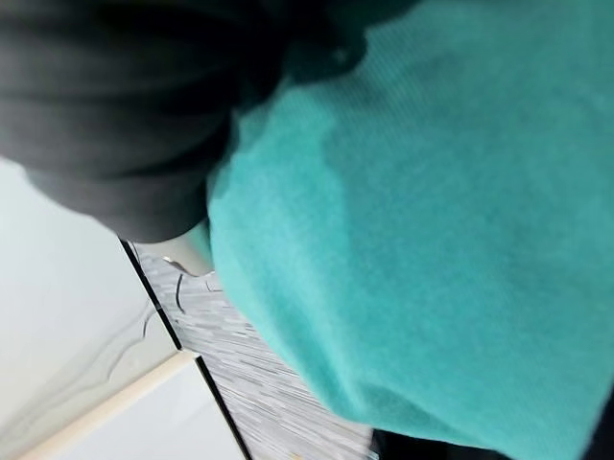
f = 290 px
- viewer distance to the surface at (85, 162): 0.083 meters
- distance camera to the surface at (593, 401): 0.078 meters
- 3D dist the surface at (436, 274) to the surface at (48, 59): 0.108 meters
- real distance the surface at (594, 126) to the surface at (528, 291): 0.041 meters
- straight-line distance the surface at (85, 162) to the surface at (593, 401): 0.158 meters
